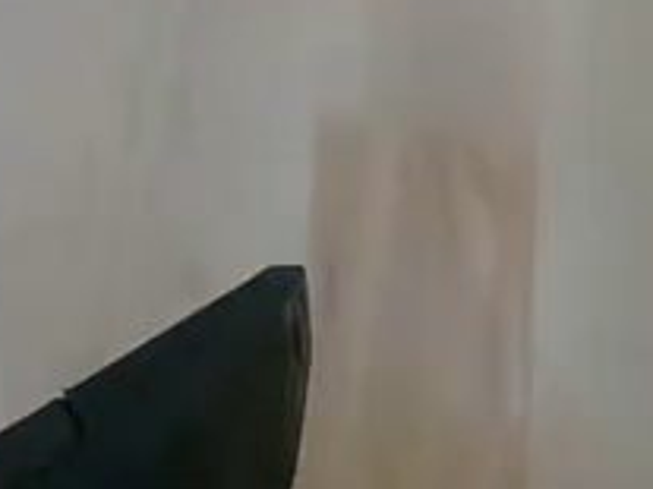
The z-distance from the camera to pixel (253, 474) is 92 mm.
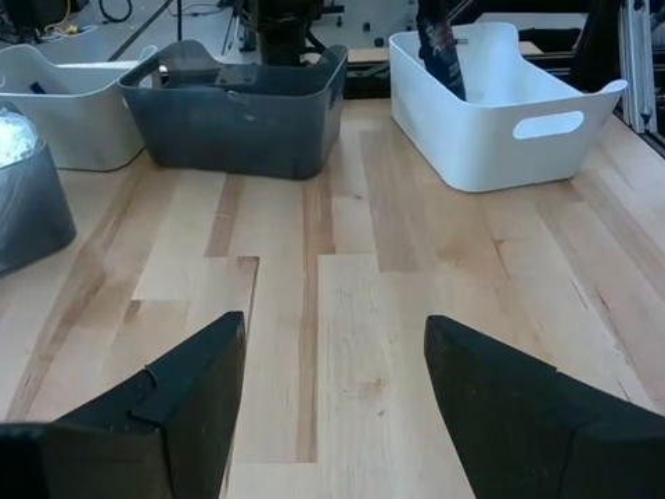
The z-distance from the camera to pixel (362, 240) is 351 mm.
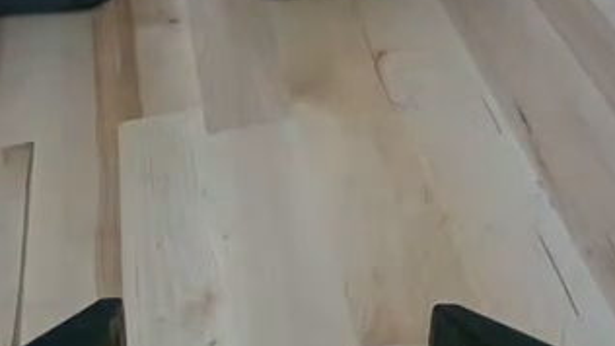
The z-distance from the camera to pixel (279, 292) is 245 mm.
